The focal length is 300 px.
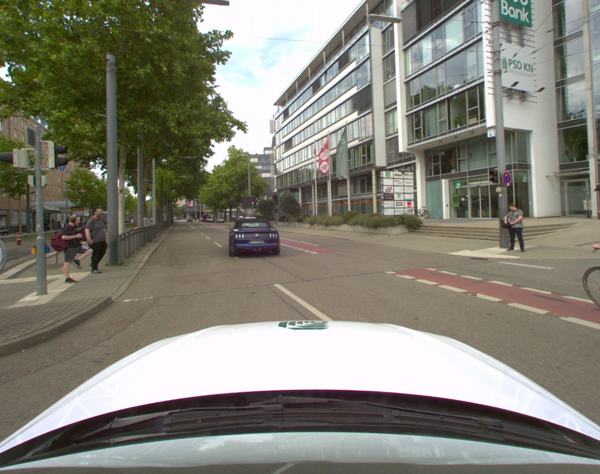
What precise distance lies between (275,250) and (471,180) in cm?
2211

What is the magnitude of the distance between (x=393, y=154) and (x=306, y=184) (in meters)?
19.3

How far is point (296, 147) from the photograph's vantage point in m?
54.3

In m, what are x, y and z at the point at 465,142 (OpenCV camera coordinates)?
(14.06, -7.91, 25.00)

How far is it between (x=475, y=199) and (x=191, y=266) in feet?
89.5

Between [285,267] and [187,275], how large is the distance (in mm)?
2657

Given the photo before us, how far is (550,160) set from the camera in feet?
72.4

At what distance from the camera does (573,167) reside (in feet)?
72.1

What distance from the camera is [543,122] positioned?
71.0ft

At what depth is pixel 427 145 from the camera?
89.0ft

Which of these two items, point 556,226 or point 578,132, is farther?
point 578,132

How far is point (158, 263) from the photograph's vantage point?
1022 cm

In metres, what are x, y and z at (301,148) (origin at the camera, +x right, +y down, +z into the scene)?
(0.29, -15.41, 51.73)

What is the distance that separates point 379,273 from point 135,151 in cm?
1138

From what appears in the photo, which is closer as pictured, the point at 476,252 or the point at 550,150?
the point at 476,252

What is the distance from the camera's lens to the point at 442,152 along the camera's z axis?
2980 centimetres

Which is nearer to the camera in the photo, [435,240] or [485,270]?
[485,270]

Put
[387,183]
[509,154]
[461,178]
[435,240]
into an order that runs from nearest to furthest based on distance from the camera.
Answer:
[435,240] < [387,183] < [509,154] < [461,178]

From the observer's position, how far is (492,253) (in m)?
11.2

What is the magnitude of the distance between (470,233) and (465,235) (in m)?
0.27

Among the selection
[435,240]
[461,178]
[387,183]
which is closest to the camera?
[435,240]

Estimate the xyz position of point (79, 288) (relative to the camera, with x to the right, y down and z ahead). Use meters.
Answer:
(-4.99, 1.12, 6.94)

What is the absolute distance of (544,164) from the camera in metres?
21.8
